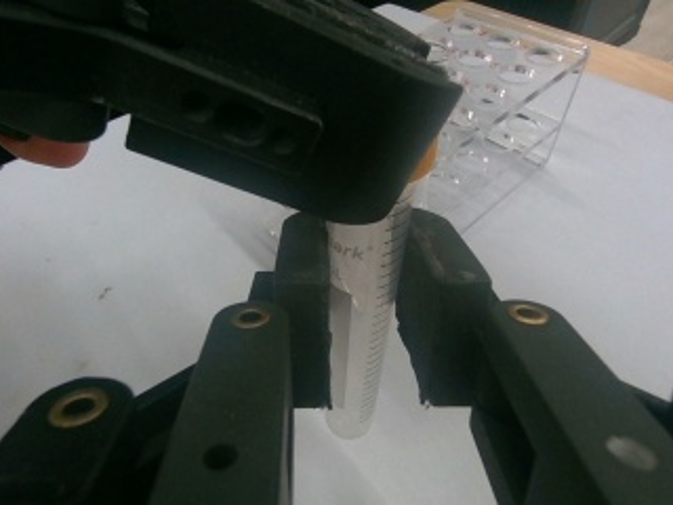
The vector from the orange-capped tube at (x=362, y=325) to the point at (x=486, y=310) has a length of 3 cm.
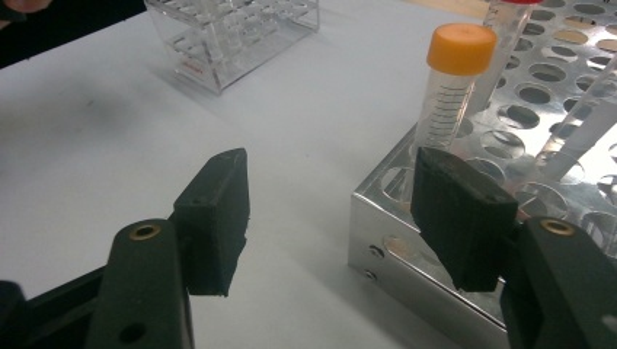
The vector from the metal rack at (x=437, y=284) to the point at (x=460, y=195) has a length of 7 cm.
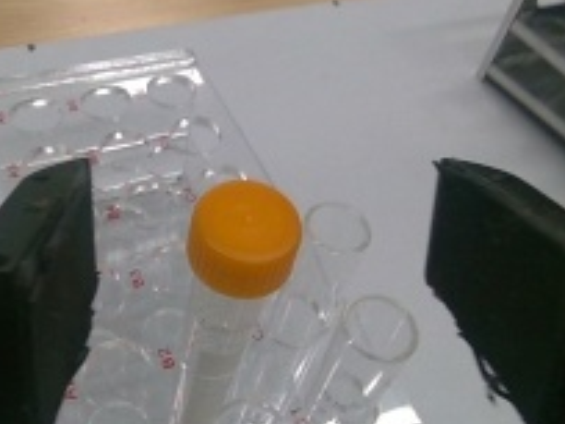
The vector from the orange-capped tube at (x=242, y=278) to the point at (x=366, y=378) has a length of 6 cm.
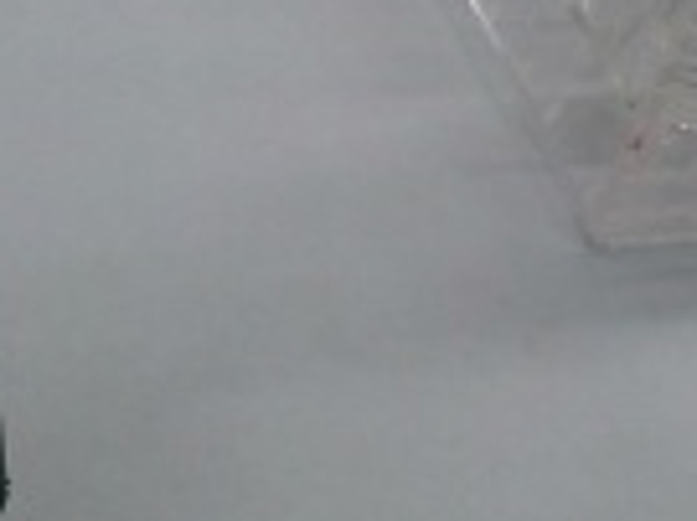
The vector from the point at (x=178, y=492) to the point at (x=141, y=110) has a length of 9 cm.
